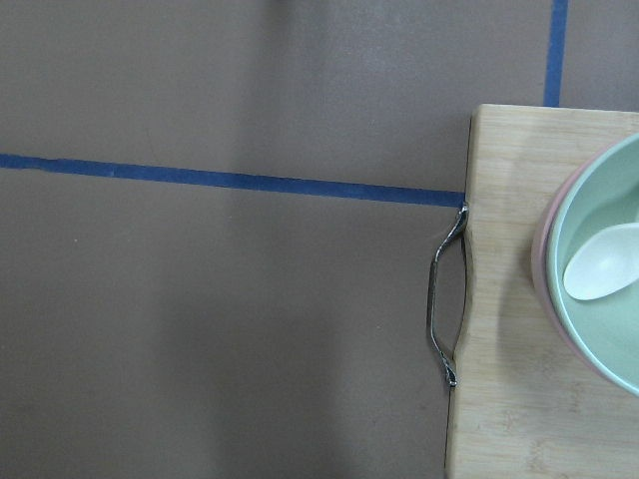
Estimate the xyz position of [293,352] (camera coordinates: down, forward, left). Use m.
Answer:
(0.077, 0.310, 0.019)

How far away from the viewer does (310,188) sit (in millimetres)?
310

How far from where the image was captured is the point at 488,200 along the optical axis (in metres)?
0.29

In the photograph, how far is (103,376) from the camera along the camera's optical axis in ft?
1.04

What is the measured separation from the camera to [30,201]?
1.055ft

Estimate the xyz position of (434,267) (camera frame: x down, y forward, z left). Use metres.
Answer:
(0.019, 0.299, -0.074)

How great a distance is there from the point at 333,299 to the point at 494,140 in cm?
14.5

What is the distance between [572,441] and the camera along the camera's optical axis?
0.28 metres

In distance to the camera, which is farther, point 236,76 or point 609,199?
point 236,76

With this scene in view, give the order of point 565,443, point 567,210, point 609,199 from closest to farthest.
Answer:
point 567,210 < point 609,199 < point 565,443

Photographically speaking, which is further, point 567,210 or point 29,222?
point 29,222

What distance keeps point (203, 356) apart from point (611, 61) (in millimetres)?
333

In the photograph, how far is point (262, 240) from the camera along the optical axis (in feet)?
1.02

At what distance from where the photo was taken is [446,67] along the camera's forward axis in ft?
1.00

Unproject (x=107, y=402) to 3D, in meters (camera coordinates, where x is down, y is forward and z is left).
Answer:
(0.113, 0.317, 0.147)

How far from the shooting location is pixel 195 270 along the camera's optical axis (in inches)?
12.37

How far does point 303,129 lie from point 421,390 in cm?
19.1

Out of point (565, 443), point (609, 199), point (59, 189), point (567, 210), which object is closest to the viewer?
point (567, 210)

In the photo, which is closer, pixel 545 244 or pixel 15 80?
pixel 545 244

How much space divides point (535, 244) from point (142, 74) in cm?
27.4

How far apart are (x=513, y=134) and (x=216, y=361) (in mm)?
243

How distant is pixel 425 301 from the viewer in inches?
11.99

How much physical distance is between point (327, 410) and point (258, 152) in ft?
0.59
